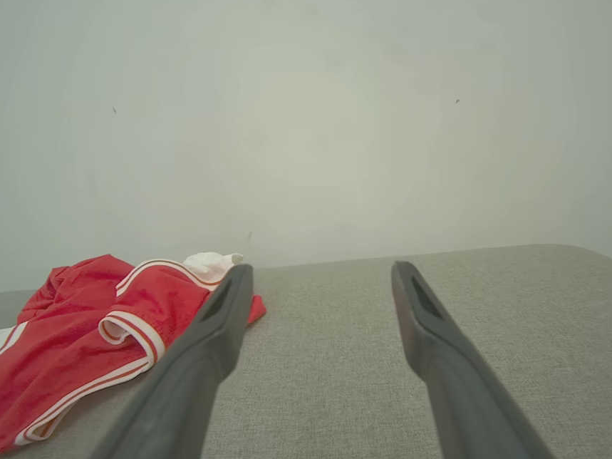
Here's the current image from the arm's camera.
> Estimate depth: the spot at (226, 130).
Its depth is about 61.6 cm.
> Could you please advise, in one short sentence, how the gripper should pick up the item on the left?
Pinch a raised fold of the fabric gently and lift it slowly.
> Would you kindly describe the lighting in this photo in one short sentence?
The lighting is soft and rather dim, with no harsh shadows.
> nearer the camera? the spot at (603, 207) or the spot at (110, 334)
The spot at (110, 334) is nearer.
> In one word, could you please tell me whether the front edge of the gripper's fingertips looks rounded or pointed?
Rounded
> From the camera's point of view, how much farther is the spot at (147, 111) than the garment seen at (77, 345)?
31.4 cm farther.
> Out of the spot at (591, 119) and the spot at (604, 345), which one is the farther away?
It would be the spot at (591, 119).
